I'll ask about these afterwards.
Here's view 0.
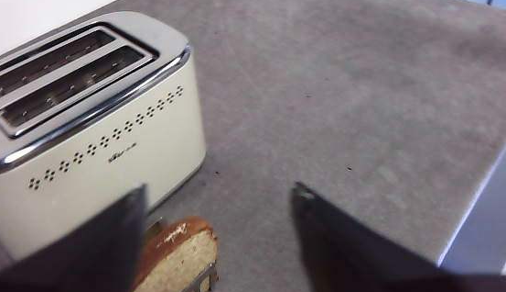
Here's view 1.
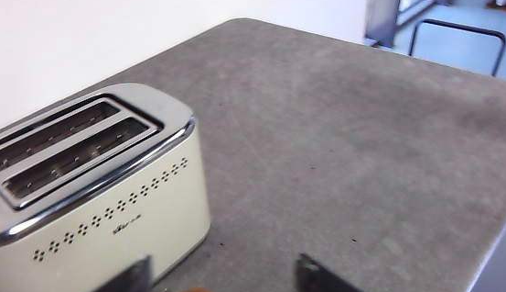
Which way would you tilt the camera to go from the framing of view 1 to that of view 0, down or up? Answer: down
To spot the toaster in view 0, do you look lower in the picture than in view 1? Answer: no
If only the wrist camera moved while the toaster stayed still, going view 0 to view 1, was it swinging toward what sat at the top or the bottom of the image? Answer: the top
